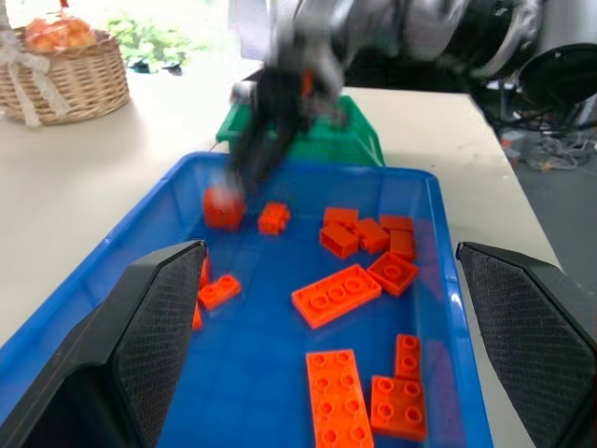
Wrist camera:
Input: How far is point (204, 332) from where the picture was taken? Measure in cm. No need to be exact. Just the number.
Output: 25
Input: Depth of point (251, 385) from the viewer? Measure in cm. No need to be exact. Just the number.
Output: 22
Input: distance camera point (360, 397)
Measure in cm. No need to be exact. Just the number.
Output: 20
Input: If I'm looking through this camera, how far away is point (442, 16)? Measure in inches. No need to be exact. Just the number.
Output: 10
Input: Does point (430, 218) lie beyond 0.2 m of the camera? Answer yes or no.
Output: Yes.
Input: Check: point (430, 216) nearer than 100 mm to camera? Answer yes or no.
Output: No.
